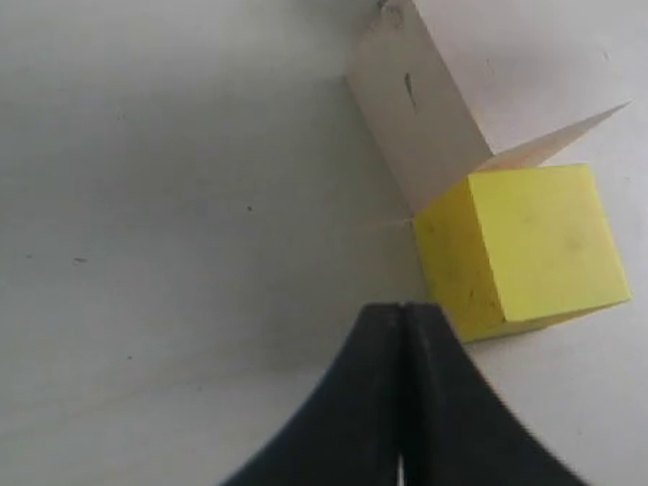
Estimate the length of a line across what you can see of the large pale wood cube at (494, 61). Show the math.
Physical size ~ 10.9 cm
Opposite edges: (366, 116), (589, 21)
Size in pixels = sqrt((589 - 366)**2 + (116 - 21)**2) = 242 px
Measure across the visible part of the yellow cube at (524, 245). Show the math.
Physical size ~ 8.2 cm
Opposite edges: (424, 274), (606, 222)
Size in pixels = sqrt((606 - 424)**2 + (274 - 222)**2) = 189 px
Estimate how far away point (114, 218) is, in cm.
28.5
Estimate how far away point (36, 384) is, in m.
0.255
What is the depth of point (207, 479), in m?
0.262
